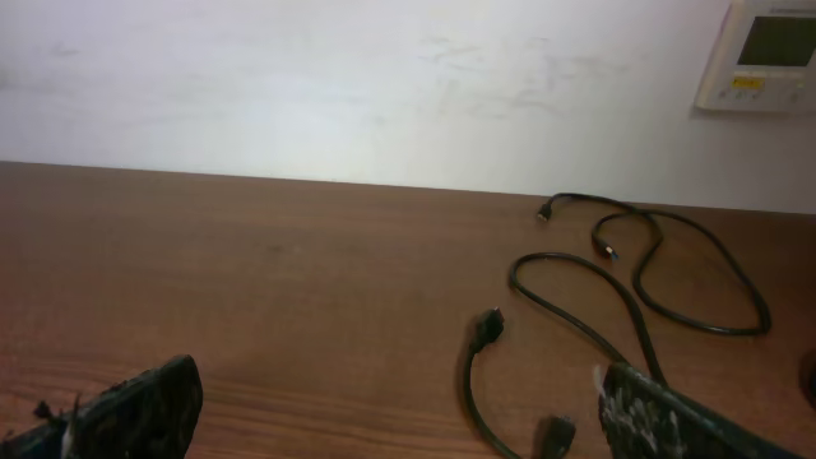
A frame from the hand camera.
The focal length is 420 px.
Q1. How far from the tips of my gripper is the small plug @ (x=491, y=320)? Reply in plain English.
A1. About 283 mm straight-line.

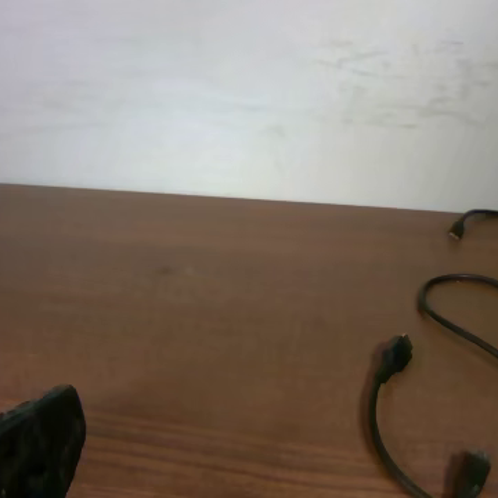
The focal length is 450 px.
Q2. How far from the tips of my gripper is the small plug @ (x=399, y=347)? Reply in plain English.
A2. About 283 mm straight-line.

